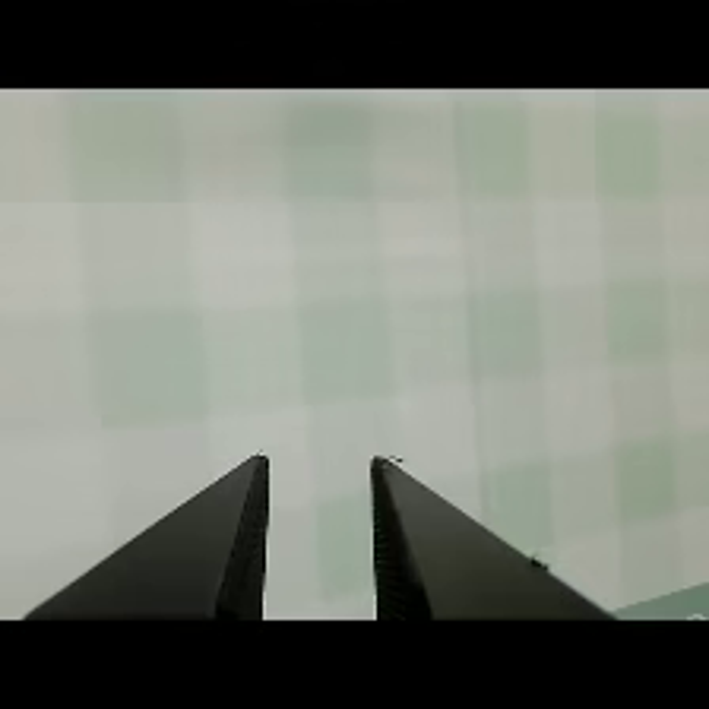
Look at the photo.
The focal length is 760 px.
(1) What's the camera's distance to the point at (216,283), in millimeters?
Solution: 281 mm
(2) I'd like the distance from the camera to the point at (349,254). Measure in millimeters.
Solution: 303 mm
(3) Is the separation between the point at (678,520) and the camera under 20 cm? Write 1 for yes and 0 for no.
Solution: 0
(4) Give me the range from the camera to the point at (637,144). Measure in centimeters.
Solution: 36.3 cm
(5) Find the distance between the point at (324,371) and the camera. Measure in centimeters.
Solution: 29.9 cm
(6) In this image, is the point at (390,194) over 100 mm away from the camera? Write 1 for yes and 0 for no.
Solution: 1
